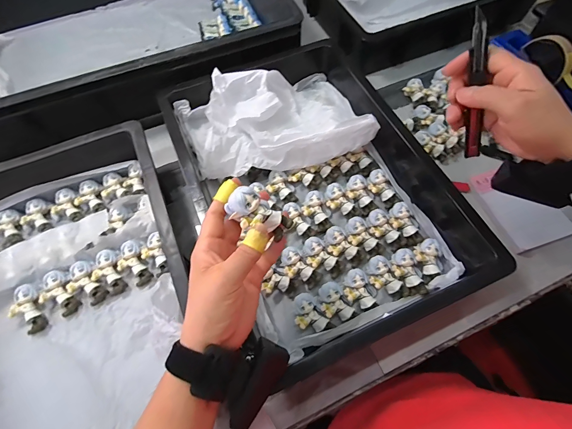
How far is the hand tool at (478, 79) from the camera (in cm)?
30.0
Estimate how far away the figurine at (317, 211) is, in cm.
44.9
